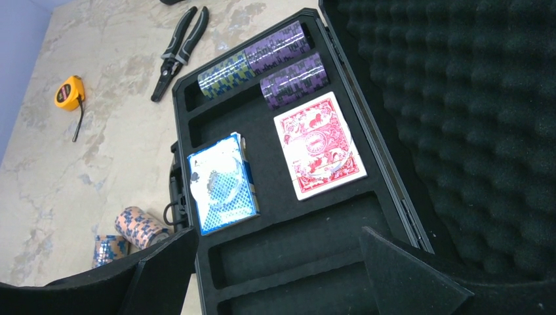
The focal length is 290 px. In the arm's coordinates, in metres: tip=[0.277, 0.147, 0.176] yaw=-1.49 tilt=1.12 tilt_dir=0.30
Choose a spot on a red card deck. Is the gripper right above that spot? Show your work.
Red card deck: at (323, 159)
Spot straight below the gripper: (338, 244)
Gap right in the picture ≈ 0.000 m
Gap up in the picture ≈ 0.072 m
Picture right, in the arm's axes = (cos(yaw), sin(yaw)) = (cos(-1.49), sin(-1.49)) = (0.081, -0.997)
Picture up, in the arm's axes = (-sin(yaw), cos(yaw)) = (0.997, 0.081)
Move = gap right × picture right + gap up × picture up = 0.000 × (0.081, -0.997) + 0.072 × (0.997, 0.081) = (0.072, 0.006) m
Goal = tip + move = (0.277, 0.147) + (0.072, 0.006) = (0.349, 0.153) m
Length of the move = √(0.072² + 0.006²) = 0.072 m
Lined up (within 0.02 m)? 0.072 ≥ 0.02, so no
